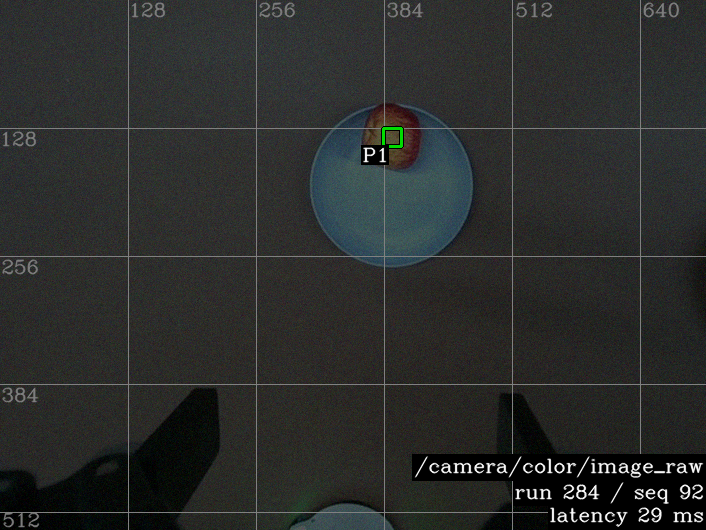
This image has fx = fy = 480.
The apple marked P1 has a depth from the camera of 532 millimeters.
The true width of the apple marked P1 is 66 millimeters.
